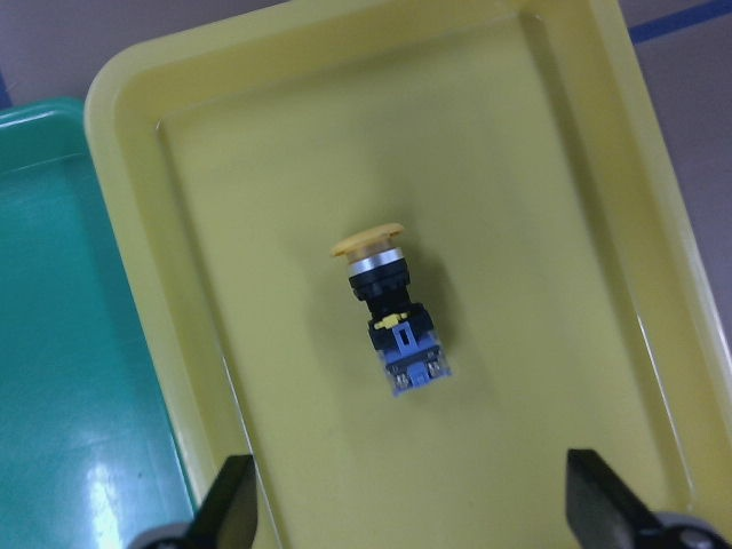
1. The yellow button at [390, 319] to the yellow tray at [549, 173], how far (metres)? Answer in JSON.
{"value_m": 0.124}
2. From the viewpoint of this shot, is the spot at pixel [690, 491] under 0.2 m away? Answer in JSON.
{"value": false}
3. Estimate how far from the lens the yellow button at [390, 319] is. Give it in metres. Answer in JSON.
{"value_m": 0.246}
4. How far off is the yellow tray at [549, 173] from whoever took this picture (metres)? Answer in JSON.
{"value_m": 0.289}
